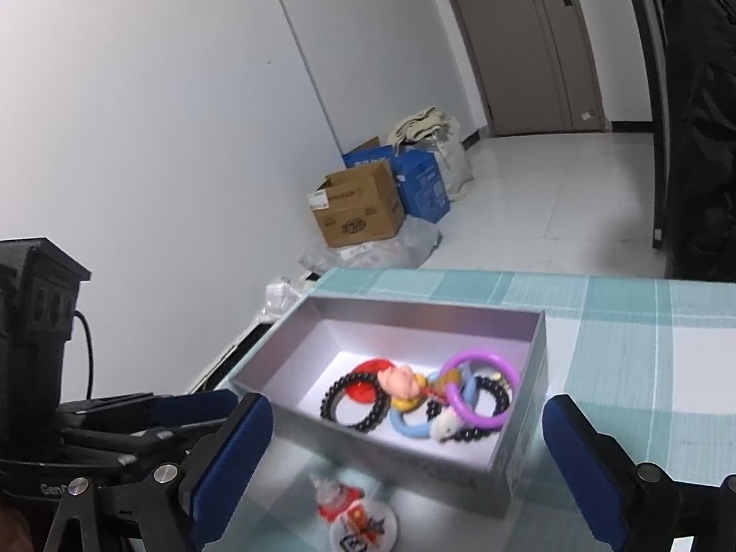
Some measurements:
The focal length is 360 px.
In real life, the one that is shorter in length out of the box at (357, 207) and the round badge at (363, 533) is the round badge.
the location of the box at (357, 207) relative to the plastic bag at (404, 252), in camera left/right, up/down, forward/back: 15.3 cm to the left, 14.2 cm up and 2.9 cm back
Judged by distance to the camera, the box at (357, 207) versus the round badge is farther.
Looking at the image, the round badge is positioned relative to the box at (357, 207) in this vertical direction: down.
